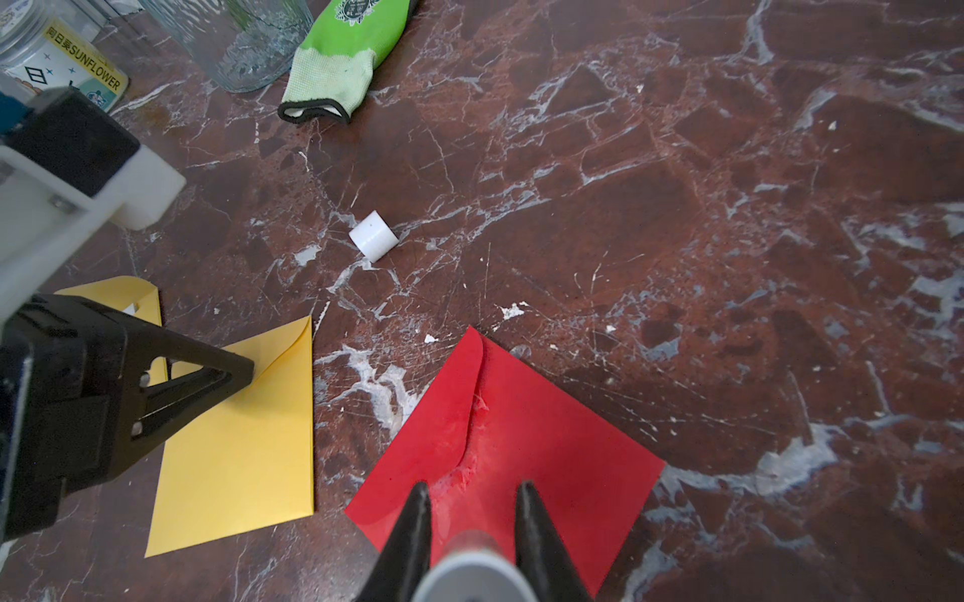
the white cap at (375, 237) est. width - 23 mm
the white cap at (375, 237) to the red envelope at (548, 442) dist - 148 mm
the jar at (79, 73) camera range - 384 mm
the red envelope at (548, 442)/the glue stick at (473, 570) farther from lens - The red envelope
